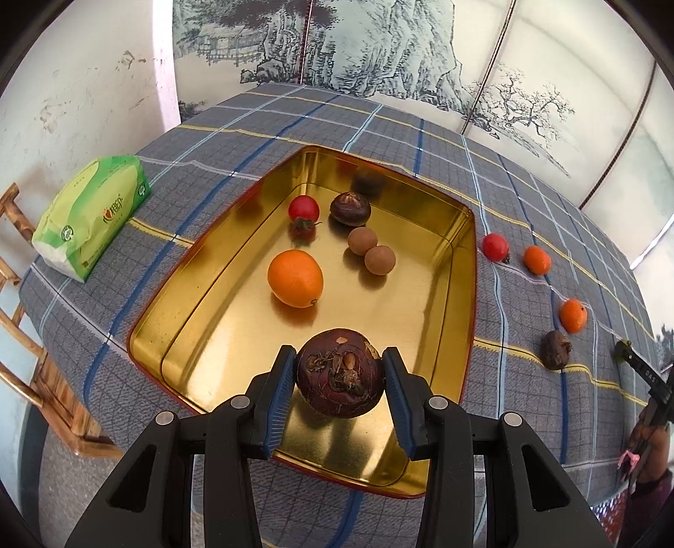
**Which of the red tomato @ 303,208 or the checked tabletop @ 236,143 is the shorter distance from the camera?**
The nearer one is the red tomato.

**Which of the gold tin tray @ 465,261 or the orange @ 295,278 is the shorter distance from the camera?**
The nearer one is the orange.

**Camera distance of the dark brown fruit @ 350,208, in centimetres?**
That's 22.1 centimetres.

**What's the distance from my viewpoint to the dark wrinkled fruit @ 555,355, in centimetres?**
The camera is 17.6 centimetres from the dark wrinkled fruit @ 555,355.

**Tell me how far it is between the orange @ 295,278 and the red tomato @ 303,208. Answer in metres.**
About 0.076 metres, straight-line.

